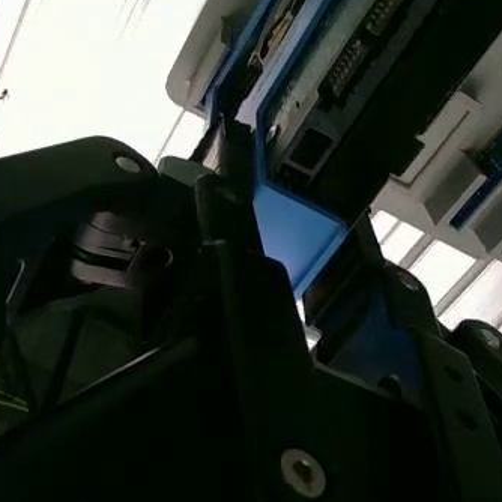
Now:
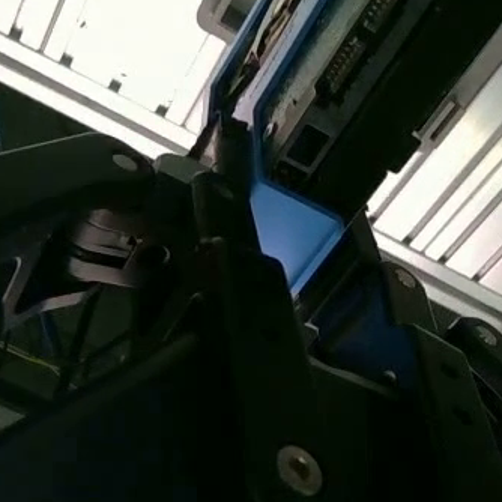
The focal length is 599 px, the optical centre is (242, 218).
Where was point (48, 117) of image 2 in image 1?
hidden
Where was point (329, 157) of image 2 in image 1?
moved
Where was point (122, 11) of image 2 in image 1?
[58, 77]
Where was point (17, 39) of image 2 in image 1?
out of view
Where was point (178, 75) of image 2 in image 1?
hidden
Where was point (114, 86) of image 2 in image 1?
hidden
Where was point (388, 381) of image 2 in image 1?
on the gripper
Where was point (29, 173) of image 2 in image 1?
on the gripper
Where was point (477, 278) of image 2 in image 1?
out of view
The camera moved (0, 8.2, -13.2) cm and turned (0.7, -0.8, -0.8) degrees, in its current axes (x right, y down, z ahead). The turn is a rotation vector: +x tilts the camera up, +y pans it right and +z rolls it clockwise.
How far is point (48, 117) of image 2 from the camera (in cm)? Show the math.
Match in image 1: hidden, so can't triangulate
Estimated depth ≈ 132.0 cm
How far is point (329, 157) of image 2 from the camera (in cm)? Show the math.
Match in image 1: it moved, so can't triangulate
Estimated depth ≈ 11.7 cm
